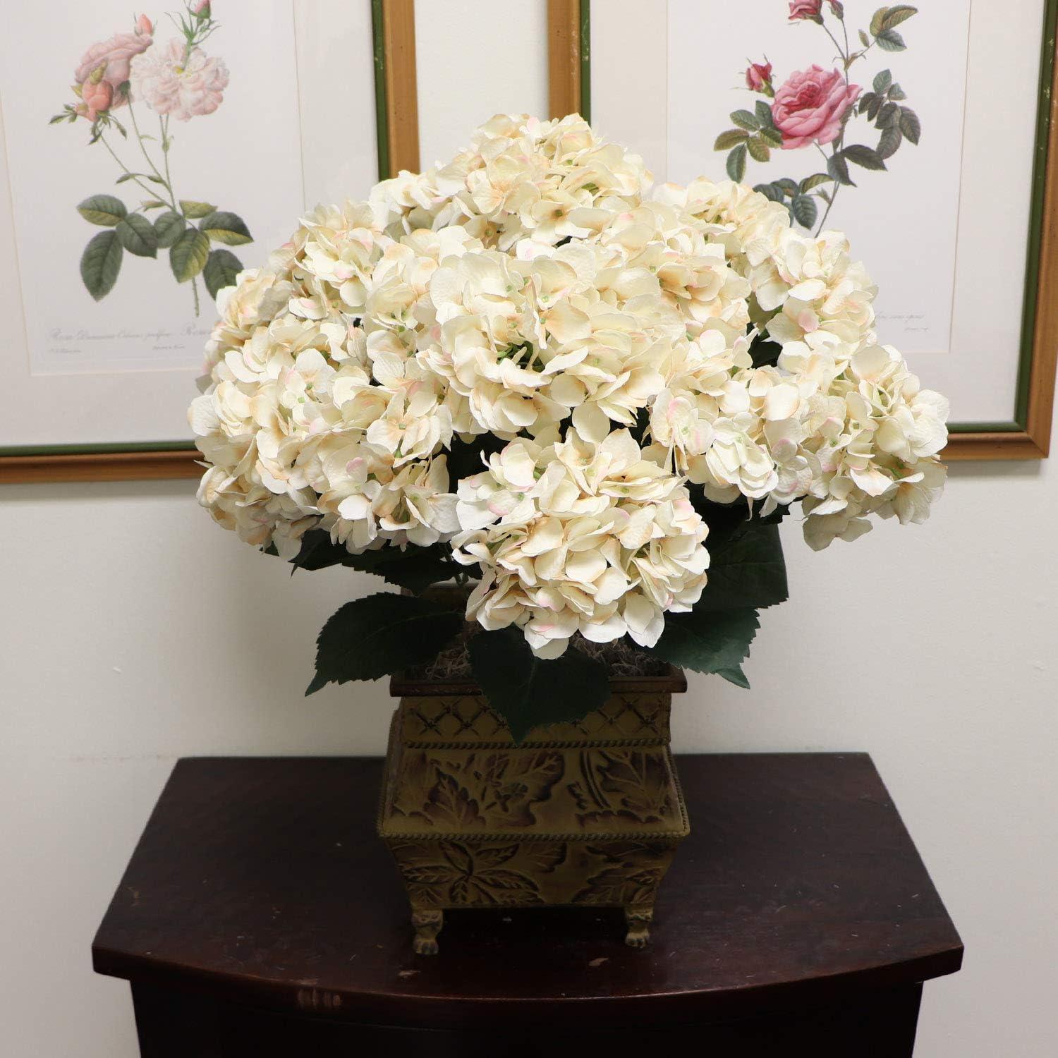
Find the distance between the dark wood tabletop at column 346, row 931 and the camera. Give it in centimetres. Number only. 131
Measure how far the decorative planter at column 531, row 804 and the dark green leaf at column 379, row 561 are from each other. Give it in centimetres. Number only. 22
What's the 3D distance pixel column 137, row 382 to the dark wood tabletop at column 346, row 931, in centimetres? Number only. 53
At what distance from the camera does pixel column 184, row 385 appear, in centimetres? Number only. 150
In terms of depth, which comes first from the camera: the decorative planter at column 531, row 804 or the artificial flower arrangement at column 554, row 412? artificial flower arrangement
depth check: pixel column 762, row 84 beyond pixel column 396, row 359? yes
